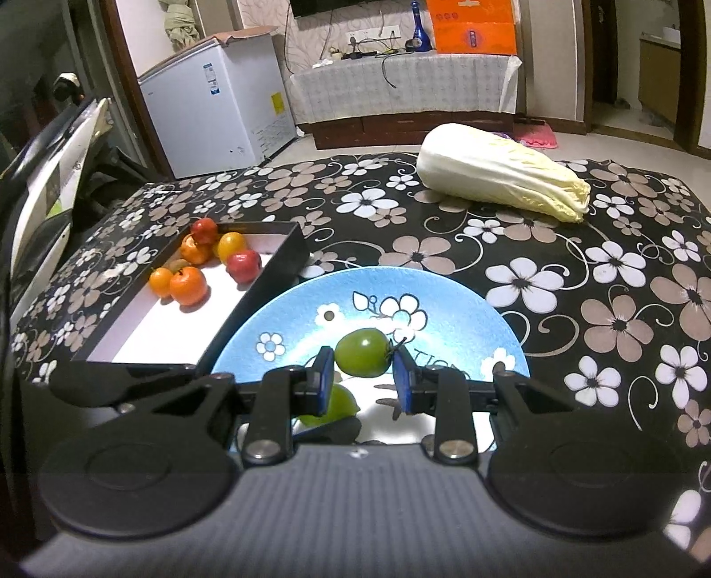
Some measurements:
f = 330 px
camera to the point at (x=234, y=337) distance pls
[centimeters] Format: JSON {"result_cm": 23.0}
camera to the point at (x=385, y=155) distance pls
[centimeters] Format: JSON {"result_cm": 51.4}
camera to the point at (x=86, y=334) distance pls
[centimeters] Format: JSON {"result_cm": 32.1}
camera to the point at (x=277, y=135) distance pls
[centimeters] Format: JSON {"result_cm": 200.7}
camera to the point at (x=428, y=234) distance pls
[centimeters] Format: JSON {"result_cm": 33.7}
camera to the point at (x=247, y=352) distance pls
[centimeters] Format: JSON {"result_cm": 23.2}
